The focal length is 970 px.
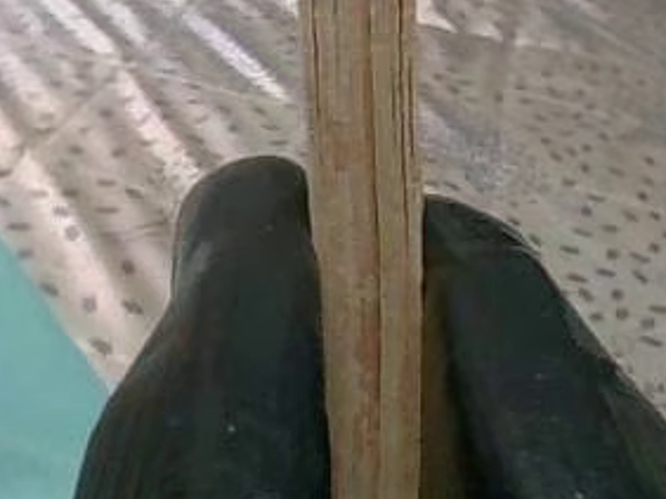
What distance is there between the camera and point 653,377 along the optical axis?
0.351 m

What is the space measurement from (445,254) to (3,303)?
255 millimetres

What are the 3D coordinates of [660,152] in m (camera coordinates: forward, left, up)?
(0.520, -0.174, 0.053)

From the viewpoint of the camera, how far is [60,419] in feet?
0.878

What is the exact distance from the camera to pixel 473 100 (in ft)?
1.721

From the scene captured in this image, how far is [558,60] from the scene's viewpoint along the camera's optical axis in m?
0.609

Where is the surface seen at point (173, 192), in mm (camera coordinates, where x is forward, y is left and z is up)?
(384, 64, 23)

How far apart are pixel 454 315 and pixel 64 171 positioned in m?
0.333

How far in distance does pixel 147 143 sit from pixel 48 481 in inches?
7.86

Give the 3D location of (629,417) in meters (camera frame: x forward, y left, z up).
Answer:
(0.066, -0.020, -0.011)

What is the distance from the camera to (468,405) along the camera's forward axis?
0.213 ft

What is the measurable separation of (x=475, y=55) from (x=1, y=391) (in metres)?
0.396

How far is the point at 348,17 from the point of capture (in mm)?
69

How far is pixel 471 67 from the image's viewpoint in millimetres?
565

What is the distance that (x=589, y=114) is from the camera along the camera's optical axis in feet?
1.782

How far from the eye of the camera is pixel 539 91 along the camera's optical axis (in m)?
0.559

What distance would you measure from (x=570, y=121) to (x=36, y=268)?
1.044 feet

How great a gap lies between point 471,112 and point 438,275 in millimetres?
448
